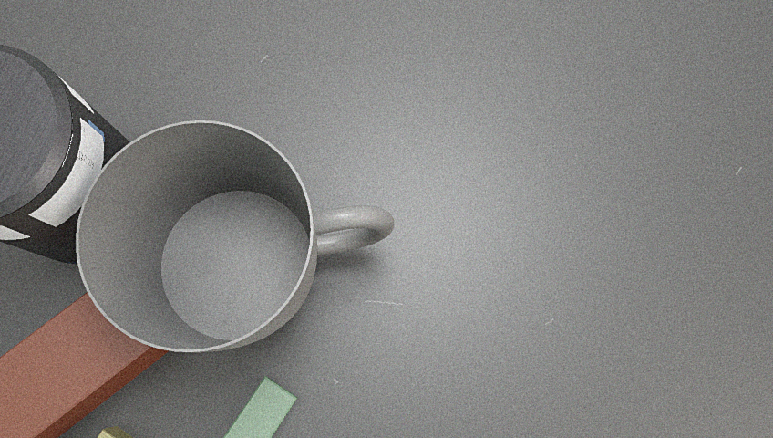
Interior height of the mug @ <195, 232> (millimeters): 86
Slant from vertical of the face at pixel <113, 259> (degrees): 3
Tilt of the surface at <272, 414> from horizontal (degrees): 0
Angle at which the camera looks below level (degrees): 78
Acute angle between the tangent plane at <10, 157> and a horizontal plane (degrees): 0
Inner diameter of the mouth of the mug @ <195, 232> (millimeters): 93
